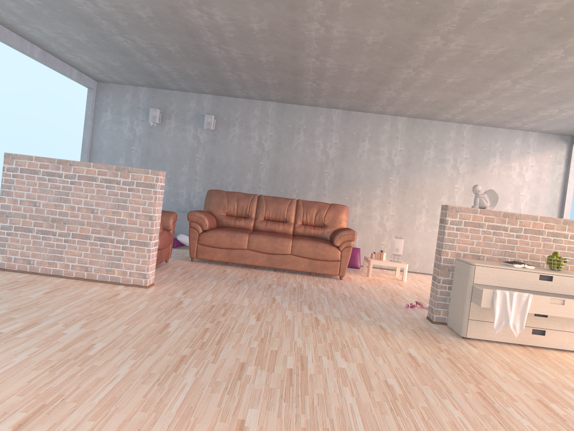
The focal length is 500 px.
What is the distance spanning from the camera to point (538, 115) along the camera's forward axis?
673 cm

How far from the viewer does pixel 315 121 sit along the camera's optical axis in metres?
8.01

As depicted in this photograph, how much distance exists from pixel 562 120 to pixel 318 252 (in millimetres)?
3890

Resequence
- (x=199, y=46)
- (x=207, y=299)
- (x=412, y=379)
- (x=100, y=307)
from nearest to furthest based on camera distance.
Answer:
(x=412, y=379) → (x=100, y=307) → (x=207, y=299) → (x=199, y=46)

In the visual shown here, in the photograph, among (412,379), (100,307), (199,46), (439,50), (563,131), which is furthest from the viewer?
(563,131)

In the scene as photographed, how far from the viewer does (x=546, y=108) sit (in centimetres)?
631

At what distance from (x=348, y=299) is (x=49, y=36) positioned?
448 centimetres

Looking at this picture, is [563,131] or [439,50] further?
[563,131]

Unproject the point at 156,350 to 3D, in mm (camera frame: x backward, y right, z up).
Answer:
(-2821, -743, -765)

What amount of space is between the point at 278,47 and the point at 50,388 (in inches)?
156

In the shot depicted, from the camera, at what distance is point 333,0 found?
3.76 meters

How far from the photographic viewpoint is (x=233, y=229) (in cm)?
657

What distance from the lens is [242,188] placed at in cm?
806

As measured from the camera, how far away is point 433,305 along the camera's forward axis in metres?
4.45

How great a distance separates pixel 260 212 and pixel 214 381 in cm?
463

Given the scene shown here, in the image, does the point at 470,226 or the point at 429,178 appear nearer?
the point at 470,226

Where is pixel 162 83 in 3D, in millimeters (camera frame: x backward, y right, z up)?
(-7572, -1900, 2011)

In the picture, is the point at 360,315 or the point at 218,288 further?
the point at 218,288

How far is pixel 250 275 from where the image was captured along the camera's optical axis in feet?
19.1

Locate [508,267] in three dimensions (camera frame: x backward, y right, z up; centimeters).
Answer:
(-392, 175, -41)

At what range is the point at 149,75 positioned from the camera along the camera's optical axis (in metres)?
7.13

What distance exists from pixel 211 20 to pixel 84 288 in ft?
8.56

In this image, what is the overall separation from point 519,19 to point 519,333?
2.40m
